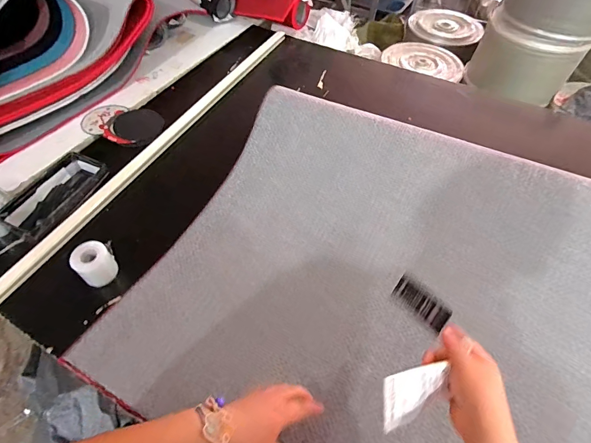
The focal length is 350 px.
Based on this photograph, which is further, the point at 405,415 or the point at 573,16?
the point at 573,16

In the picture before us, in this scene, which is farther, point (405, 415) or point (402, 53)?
point (402, 53)

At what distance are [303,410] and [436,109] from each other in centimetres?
150.7

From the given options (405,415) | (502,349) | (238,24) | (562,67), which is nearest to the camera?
(405,415)

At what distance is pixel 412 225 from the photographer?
69.2 centimetres

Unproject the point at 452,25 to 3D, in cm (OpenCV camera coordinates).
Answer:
(87.0, -108.9, 196.5)

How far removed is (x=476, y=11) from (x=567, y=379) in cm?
229.4

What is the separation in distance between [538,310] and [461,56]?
169.2 cm

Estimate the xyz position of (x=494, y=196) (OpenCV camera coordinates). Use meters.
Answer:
(0.374, -0.047, 0.671)

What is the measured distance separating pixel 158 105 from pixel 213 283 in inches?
25.19

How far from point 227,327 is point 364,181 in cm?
39.4

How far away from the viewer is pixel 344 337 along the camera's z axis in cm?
60.8

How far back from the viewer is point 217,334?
0.59m

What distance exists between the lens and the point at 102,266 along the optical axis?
0.66m

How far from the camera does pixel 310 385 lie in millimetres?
556

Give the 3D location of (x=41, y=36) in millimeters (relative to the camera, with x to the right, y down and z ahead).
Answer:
(-795, -578, 1071)

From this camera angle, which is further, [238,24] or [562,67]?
[562,67]

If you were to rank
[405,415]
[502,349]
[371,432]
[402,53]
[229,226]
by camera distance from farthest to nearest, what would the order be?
[402,53], [229,226], [502,349], [371,432], [405,415]

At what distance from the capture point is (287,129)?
0.79 metres

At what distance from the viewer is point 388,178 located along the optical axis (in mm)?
720

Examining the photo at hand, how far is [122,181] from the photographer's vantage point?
803 mm

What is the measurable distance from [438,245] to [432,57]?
1.55m

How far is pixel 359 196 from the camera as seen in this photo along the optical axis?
0.73 metres
